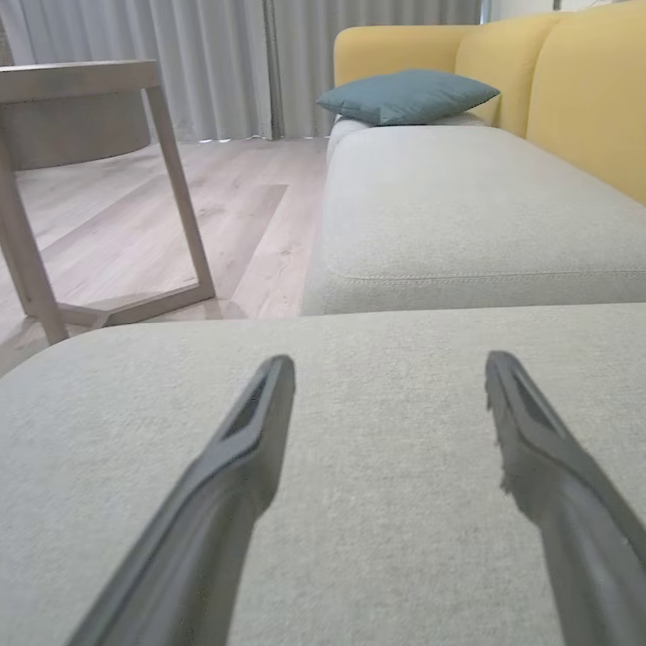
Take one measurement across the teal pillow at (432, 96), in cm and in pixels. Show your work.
True span ≈ 64.2 cm
Edge pixels: (317, 100), (498, 94)
Apparent span = √((498 − 317)² + (100 − 94)²) = 181 px
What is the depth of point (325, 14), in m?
3.205
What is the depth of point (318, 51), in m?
3.303
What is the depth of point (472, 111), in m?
1.846
